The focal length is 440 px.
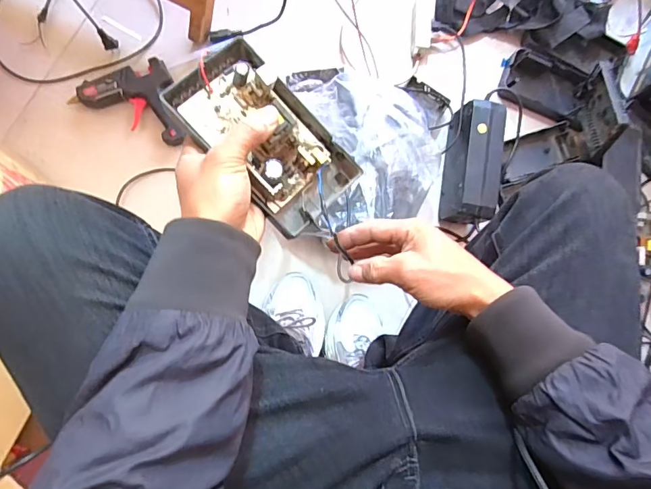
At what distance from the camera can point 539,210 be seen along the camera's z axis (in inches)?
18.13

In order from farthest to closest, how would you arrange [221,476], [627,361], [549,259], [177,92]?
[549,259] > [177,92] > [627,361] > [221,476]

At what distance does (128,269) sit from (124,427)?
0.408 feet

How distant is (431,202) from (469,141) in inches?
5.34

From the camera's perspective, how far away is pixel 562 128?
0.88 m

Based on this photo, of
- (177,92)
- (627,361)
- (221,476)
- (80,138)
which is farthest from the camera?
(80,138)

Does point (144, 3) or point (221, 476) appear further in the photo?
point (144, 3)

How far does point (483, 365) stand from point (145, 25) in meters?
0.82

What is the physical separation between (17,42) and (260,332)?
0.70 m

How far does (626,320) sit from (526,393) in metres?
0.15

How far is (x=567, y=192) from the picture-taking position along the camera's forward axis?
17.95 inches

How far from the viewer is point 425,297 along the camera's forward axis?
387 mm

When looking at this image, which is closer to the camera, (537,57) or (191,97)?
(191,97)

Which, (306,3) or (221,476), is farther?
(306,3)

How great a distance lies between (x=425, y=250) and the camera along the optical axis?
1.289 ft

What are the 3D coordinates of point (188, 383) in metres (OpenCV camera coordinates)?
(-0.088, 0.089, 0.282)

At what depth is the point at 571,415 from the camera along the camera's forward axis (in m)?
0.31

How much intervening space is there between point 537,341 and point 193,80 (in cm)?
36.1

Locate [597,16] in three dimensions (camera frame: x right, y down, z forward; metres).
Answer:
(0.554, -0.463, 0.895)

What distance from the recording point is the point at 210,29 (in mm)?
812

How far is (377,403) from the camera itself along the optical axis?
1.227ft

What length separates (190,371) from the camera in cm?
28.4

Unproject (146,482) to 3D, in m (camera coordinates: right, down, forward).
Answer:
(-0.101, 0.134, 0.248)
